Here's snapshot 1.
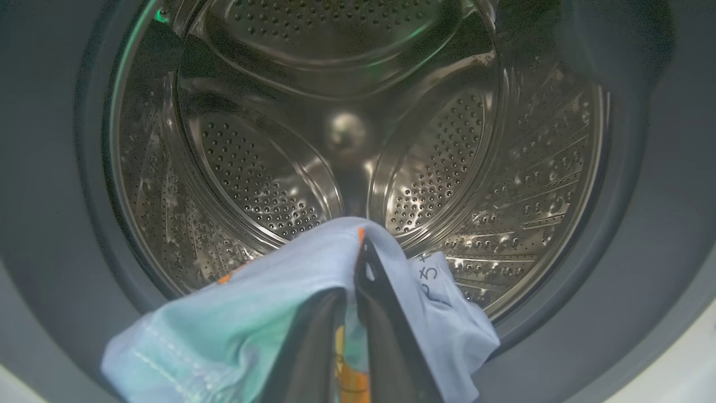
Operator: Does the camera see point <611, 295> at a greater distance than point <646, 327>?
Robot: Yep
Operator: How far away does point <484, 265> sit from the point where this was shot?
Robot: It's roughly 39.8 cm from the lens.
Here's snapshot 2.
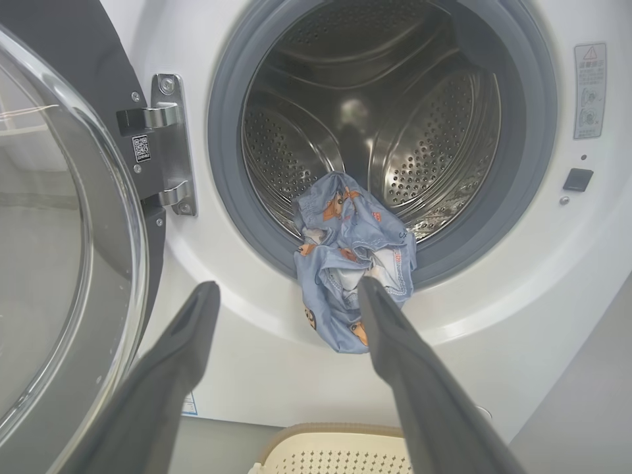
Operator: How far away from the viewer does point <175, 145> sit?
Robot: Estimated at 32.2 cm.
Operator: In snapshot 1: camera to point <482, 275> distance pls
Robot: Looks like 38.9 cm.
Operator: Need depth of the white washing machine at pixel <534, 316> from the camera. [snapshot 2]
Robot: Roughly 36.3 cm from the viewpoint.
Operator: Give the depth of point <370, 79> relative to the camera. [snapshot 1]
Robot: Estimated at 40.1 cm.
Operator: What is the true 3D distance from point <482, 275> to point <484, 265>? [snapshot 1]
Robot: roughly 1.8 cm
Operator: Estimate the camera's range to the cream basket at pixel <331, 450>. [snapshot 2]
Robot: Around 41.4 cm.
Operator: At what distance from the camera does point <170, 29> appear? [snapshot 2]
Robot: About 28.7 cm.
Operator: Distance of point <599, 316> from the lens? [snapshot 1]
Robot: Estimated at 16.8 cm.
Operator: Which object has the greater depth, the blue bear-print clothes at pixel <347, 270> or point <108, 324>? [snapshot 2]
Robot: The blue bear-print clothes at pixel <347, 270> lies farther out.
